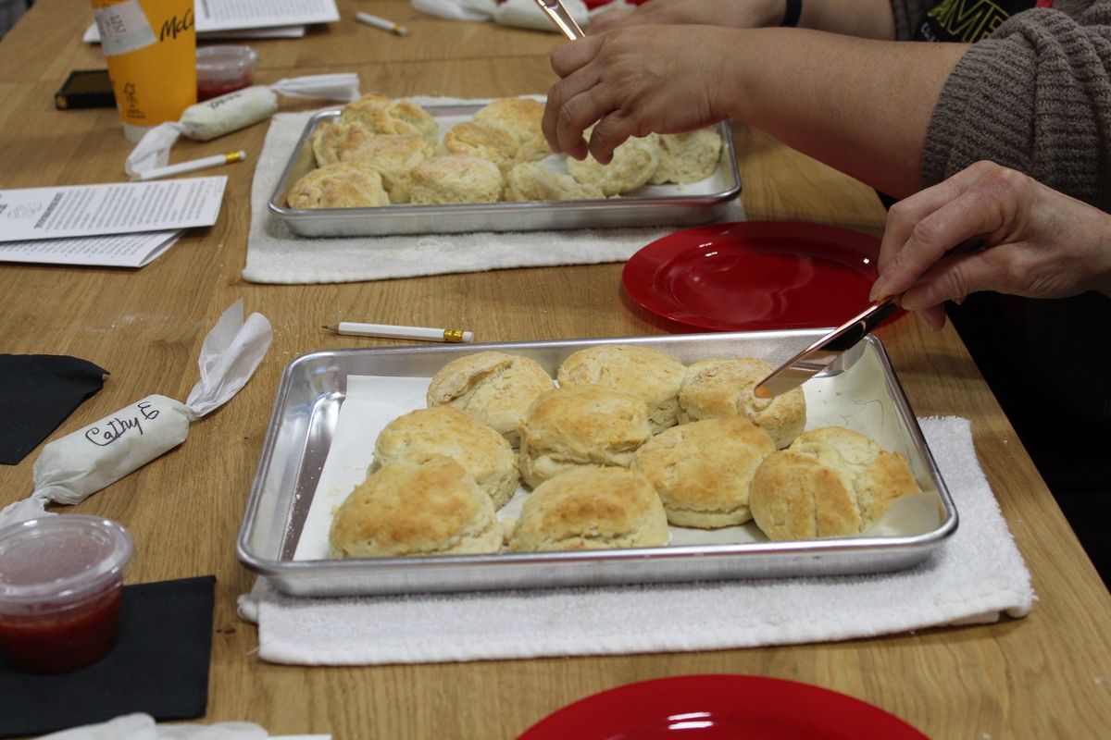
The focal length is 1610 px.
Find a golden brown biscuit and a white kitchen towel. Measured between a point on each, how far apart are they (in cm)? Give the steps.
Golden brown biscuit: at (415, 513), depth ≈ 75.5 cm
White kitchen towel: at (672, 606), depth ≈ 74.7 cm
Offset across the image ≈ 12.7 cm
Depth offset = 75.5 − 74.7 = 0.8 cm
Straight-line distance = √(offset across the image² + depth offset²) = √(12.7² + 0.8²) = 12.7 cm
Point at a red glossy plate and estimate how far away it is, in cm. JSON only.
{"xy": [755, 277], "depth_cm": 104.0}
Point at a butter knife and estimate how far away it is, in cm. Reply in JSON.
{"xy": [839, 340], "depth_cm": 85.3}
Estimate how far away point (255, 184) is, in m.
1.201
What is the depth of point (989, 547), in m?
0.773
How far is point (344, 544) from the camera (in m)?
0.759
